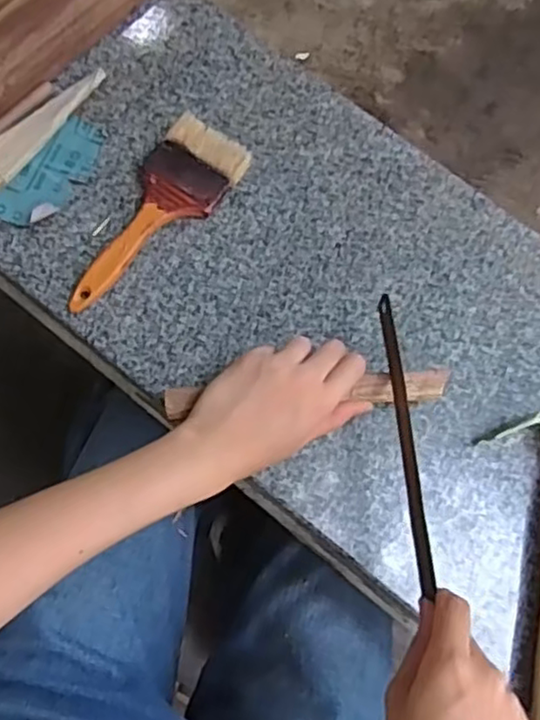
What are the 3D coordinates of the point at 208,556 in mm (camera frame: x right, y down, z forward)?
(-97, 299, 997)

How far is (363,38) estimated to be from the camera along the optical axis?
1847mm

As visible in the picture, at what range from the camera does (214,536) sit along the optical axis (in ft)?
3.280

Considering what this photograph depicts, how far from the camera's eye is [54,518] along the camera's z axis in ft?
1.204

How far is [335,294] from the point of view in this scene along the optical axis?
54.1 cm

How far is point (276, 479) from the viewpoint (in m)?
0.490

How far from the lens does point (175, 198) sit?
529mm

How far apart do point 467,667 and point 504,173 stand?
1.607 metres

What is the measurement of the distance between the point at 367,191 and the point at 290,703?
1.324 feet

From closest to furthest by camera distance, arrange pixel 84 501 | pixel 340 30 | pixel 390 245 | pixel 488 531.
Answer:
pixel 84 501, pixel 488 531, pixel 390 245, pixel 340 30

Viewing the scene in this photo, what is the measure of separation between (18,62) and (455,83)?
1.554 m

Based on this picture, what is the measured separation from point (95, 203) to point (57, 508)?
0.264m

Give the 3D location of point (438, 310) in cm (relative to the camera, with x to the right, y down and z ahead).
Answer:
(12.4, -3.6, 55.1)

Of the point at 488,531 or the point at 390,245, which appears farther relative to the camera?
the point at 390,245

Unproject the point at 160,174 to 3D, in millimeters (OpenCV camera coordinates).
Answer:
(-89, -143, 531)

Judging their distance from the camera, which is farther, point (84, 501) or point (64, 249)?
point (64, 249)

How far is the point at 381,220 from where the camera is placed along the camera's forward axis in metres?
0.567

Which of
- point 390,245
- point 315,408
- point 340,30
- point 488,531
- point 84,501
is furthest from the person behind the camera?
point 340,30

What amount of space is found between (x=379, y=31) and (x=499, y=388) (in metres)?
1.575

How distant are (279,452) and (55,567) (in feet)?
0.535

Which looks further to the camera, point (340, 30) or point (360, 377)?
point (340, 30)

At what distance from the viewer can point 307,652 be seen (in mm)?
526

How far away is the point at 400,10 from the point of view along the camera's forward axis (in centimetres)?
187.9
